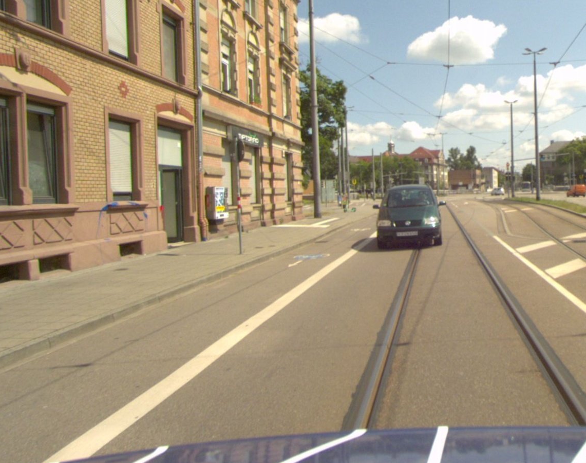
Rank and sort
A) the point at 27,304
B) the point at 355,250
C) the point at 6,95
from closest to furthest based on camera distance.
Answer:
1. the point at 27,304
2. the point at 6,95
3. the point at 355,250

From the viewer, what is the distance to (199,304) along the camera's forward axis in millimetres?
8357

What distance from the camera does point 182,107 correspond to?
14.9 m

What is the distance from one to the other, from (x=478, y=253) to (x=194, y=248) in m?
8.18

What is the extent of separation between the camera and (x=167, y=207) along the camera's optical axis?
14.1 metres

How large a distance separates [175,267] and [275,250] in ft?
10.5

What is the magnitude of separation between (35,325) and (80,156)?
479 centimetres

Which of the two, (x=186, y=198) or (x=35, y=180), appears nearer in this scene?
(x=35, y=180)

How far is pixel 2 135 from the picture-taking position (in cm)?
1165

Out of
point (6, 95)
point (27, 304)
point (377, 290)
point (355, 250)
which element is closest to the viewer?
point (377, 290)

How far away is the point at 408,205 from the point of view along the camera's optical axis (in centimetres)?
1466

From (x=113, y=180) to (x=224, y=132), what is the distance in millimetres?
5635

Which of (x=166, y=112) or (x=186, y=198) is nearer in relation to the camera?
(x=166, y=112)

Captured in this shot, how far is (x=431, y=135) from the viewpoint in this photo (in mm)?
31966

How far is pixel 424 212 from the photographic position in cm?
1208

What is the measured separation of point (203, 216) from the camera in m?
15.8

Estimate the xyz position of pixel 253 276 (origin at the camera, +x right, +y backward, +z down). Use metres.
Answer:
(-0.64, -10.71, 0.93)

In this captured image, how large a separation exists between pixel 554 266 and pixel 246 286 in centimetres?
597

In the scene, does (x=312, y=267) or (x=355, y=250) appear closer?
(x=312, y=267)

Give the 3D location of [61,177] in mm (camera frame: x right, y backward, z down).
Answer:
(-4154, -10933, -1118)

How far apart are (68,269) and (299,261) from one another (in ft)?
15.0

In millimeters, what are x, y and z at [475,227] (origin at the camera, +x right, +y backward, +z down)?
(7302, -17641, -109)

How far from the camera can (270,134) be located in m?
21.0
